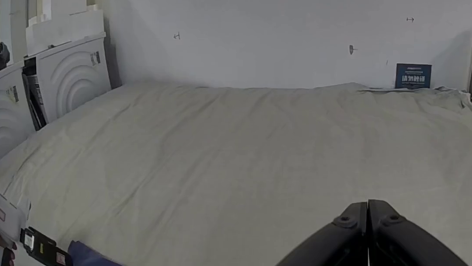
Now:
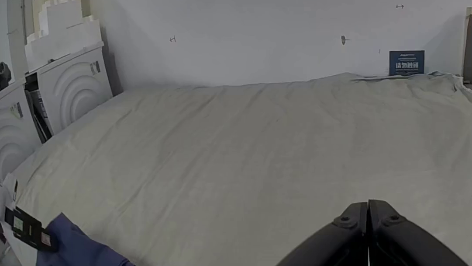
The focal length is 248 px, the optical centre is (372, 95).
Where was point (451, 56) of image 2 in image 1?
[458, 71]
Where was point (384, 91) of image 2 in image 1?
[391, 104]
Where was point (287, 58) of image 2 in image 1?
[293, 64]
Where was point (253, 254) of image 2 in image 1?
out of view
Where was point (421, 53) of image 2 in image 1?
[428, 67]
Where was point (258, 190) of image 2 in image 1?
[264, 199]
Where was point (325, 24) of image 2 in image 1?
[334, 32]
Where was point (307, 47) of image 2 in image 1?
[314, 54]
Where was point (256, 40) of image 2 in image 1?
[263, 44]
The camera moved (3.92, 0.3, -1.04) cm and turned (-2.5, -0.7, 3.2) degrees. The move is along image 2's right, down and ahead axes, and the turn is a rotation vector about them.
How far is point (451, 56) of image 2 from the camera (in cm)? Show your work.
Match in image 1: (458, 71)
Lens distortion: small
With the camera's turn undone = (458, 71) rotated by (2.5, 0.7, -3.2) degrees = (460, 55)
Parallax in x = 460 - 451 = 9 px, too small to triangulate
Depth ≈ 121.5 cm
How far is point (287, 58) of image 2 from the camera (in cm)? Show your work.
Match in image 1: (293, 64)
Lens distortion: small
With the camera's turn undone = (293, 64) rotated by (2.5, 0.7, -3.2) degrees = (294, 57)
Parallax in x = 294 - 287 = 7 px, too small to triangulate
Depth ≈ 116.4 cm
